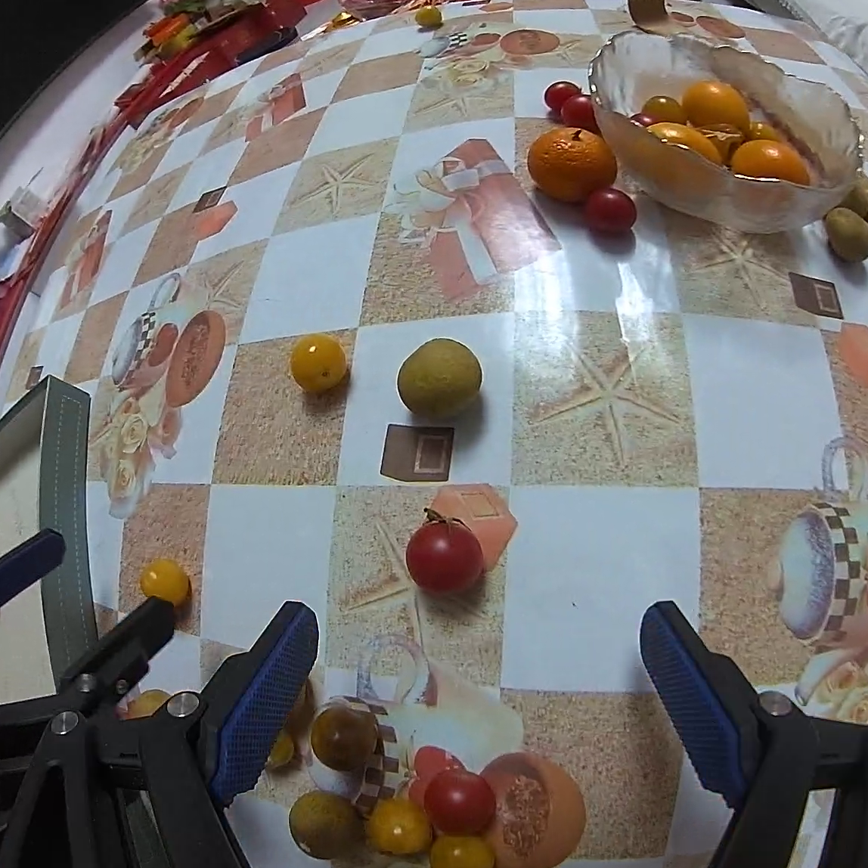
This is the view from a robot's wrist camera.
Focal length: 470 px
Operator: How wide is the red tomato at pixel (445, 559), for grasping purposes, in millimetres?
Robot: roughly 24 millimetres
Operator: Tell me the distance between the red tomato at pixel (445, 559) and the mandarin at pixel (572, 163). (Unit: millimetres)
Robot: roughly 155 millimetres
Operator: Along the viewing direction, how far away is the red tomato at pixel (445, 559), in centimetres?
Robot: roughly 13.3 centimetres
